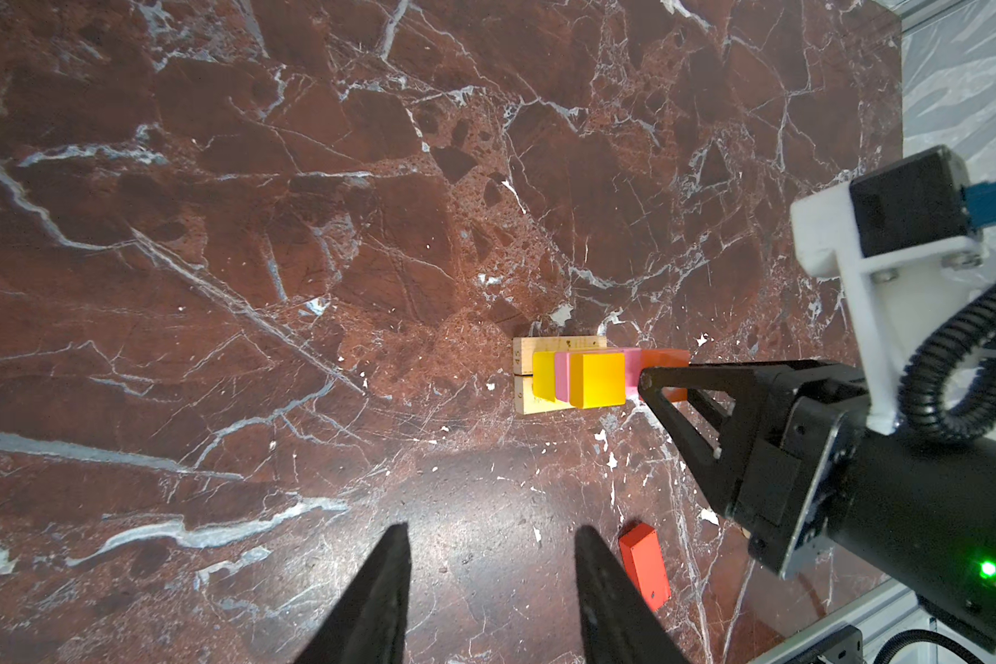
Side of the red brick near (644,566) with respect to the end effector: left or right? Right
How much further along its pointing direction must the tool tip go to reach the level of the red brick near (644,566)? 0.135 m
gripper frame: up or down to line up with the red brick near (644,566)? Down
